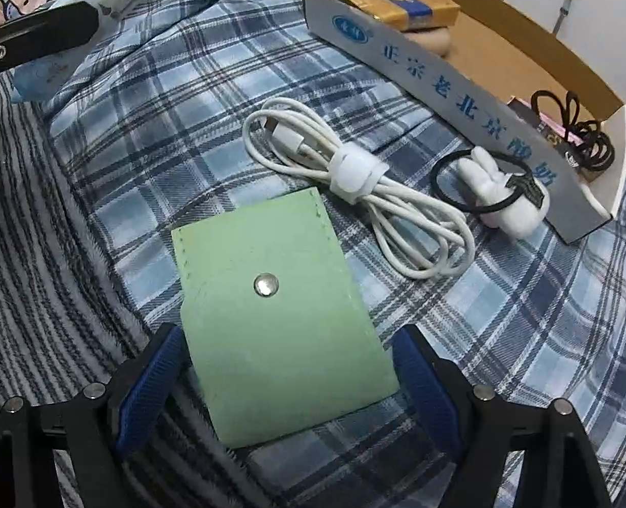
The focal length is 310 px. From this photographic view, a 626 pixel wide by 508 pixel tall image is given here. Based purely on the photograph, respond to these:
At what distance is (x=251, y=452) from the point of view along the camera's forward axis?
0.10 meters

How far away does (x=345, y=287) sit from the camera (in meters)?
0.12

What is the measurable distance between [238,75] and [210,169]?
0.269 feet

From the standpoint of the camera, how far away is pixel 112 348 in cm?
9.3

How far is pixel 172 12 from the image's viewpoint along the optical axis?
0.655 ft

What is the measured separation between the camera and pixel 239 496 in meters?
0.08

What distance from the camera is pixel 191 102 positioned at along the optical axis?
0.547ft

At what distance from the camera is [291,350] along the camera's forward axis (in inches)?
4.45

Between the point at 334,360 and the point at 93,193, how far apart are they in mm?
150

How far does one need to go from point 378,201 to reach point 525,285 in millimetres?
91

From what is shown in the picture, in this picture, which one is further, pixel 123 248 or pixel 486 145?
pixel 486 145

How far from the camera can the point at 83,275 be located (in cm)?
10.5

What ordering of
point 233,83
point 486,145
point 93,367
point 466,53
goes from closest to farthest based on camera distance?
point 93,367, point 486,145, point 233,83, point 466,53

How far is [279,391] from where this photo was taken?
10.8 cm

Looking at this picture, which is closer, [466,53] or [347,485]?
[347,485]

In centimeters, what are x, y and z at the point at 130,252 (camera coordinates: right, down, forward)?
(-8.7, 0.0, 13.1)

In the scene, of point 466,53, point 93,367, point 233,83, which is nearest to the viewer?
point 93,367

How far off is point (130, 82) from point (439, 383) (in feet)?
0.79

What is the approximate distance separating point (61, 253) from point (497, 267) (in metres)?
0.20

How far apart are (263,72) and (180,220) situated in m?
0.12

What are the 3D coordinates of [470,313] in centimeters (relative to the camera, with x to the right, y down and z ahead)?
(7.2, 2.7, 12.8)

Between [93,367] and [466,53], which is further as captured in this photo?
[466,53]

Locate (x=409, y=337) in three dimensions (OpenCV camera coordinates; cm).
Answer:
(3.5, 3.0, 10.5)
